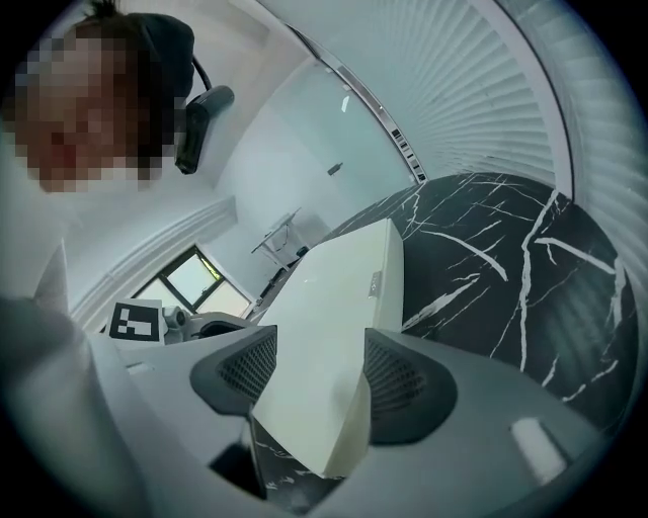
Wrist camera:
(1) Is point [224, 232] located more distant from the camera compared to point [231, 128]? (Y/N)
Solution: Y
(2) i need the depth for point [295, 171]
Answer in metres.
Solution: around 2.13 meters
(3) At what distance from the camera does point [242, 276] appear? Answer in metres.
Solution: around 3.01 meters
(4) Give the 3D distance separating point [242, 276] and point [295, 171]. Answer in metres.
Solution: around 2.32 meters
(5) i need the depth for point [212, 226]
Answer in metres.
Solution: around 2.81 meters
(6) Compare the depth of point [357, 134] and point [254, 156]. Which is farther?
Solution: point [254, 156]
